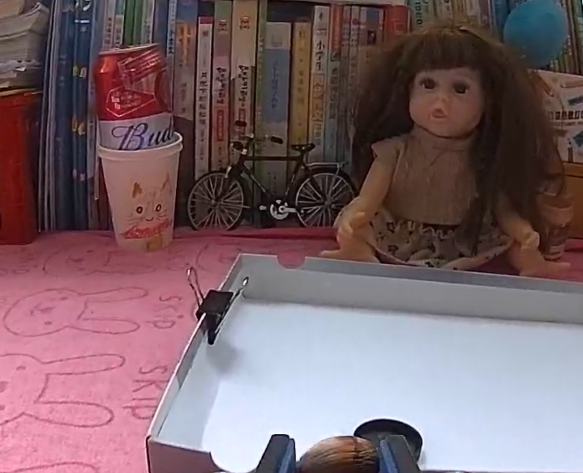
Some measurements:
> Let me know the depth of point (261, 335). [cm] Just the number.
38.9
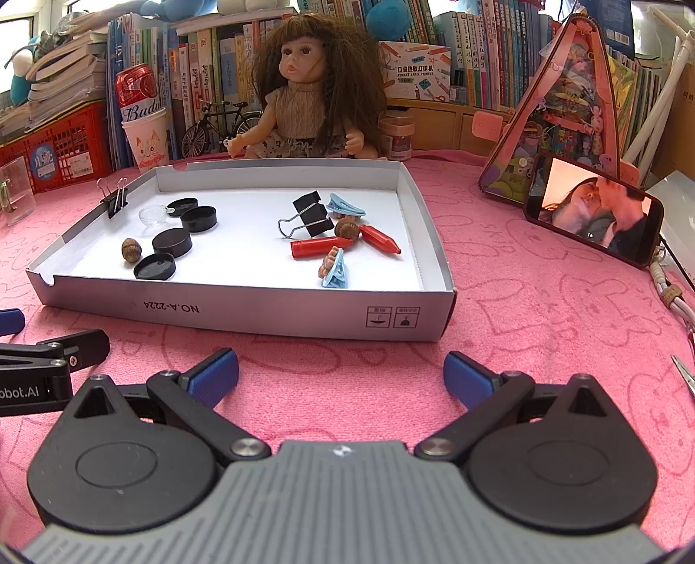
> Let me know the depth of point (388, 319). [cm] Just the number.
16.2
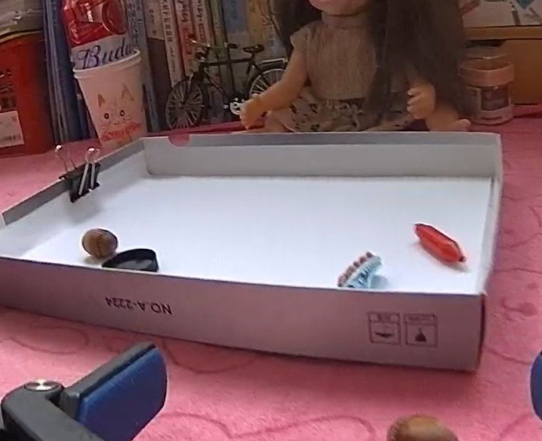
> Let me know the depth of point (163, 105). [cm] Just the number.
68.8
